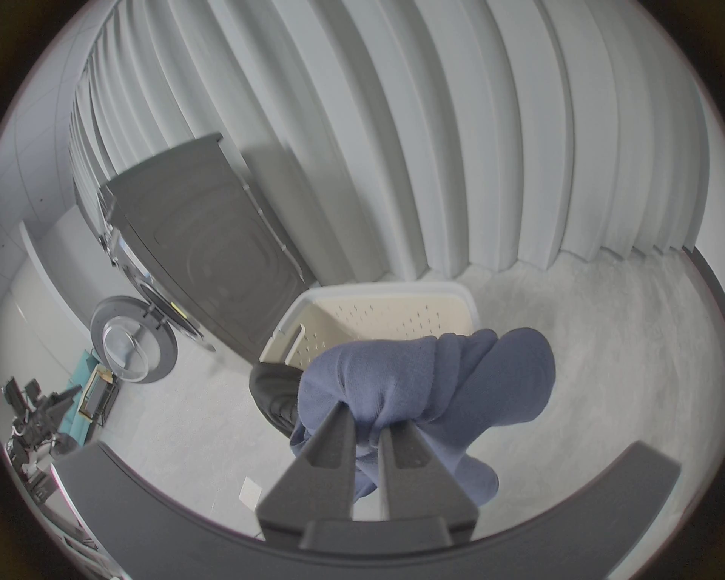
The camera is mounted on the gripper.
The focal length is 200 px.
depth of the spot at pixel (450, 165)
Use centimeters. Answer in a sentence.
The distance from the camera to the spot at pixel (450, 165) is 52.3 cm.
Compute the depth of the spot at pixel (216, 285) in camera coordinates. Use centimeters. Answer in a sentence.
Measured from the camera, the spot at pixel (216, 285) is 46.4 cm away.
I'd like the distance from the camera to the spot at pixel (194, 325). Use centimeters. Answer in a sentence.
The depth of the spot at pixel (194, 325) is 46.5 cm.
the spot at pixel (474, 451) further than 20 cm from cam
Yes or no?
Yes.
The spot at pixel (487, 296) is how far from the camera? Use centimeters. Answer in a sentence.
In this image, the depth of the spot at pixel (487, 296) is roughly 69.2 cm.
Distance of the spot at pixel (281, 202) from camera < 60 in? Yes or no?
Yes.
